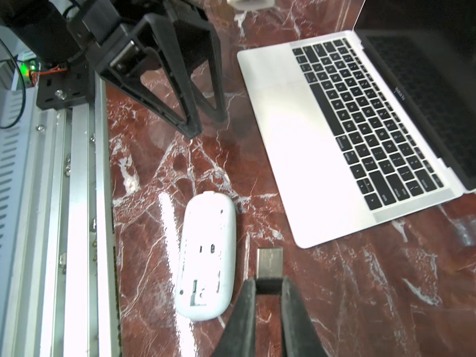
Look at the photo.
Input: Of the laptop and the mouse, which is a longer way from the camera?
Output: Of the laptop and the mouse, the more remote from the camera is the laptop.
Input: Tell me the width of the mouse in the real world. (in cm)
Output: The mouse is roughly 5.4 cm across.
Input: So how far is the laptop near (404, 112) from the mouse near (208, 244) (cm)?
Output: The mouse near (208, 244) lies at a distance from the laptop near (404, 112) of about 30.6 cm.
